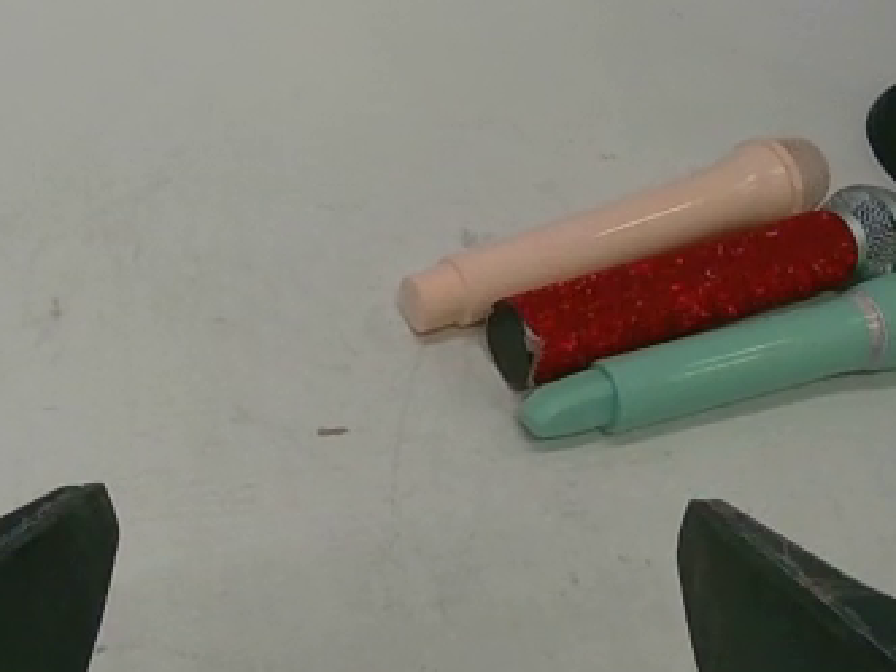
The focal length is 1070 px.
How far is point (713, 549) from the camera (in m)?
0.135
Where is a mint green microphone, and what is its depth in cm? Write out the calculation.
Position in the image: (891, 322)
Edge pixels: (739, 324), (759, 394)
Span in the image = √((759 - 739)² + (394 - 324)²) = 73 px
True span ≈ 3.2 cm
Distance from the camera = focal length × true span / span in the image = 1070 × 3.2 / 73 = 46.9 cm
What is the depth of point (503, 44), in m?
0.589
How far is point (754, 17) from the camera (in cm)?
65.6
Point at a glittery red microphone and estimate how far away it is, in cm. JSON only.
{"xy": [549, 330], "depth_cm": 43.8}
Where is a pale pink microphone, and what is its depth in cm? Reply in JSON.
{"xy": [765, 182], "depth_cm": 50.9}
